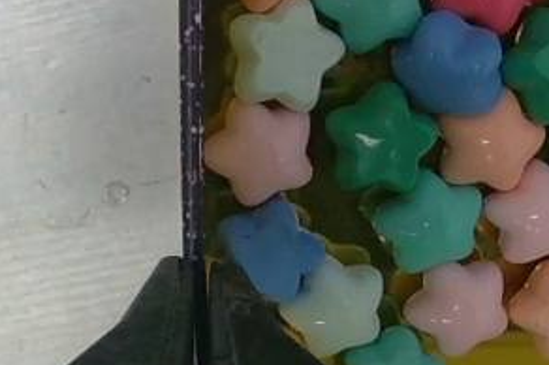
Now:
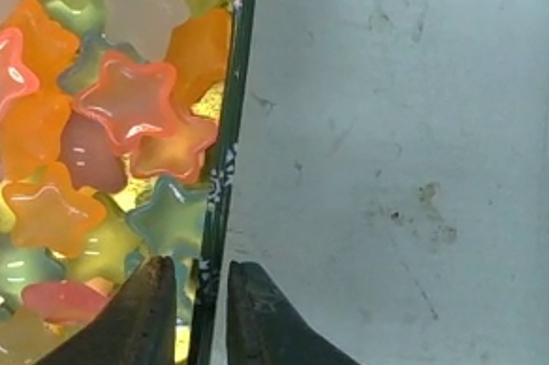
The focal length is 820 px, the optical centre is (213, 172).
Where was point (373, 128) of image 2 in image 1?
out of view
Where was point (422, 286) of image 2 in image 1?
out of view
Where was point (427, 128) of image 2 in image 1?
out of view
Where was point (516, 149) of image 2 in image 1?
out of view
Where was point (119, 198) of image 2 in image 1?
out of view
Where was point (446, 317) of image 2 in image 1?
out of view
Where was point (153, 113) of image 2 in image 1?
out of view
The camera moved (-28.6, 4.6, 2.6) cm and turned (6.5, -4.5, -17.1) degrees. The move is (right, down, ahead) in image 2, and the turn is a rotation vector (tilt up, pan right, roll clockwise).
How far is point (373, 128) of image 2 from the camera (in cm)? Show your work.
Match in image 1: out of view, so can't triangulate
Depth ≈ 18.5 cm
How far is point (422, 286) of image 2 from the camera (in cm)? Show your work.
Match in image 1: out of view, so can't triangulate
Depth ≈ 19.1 cm
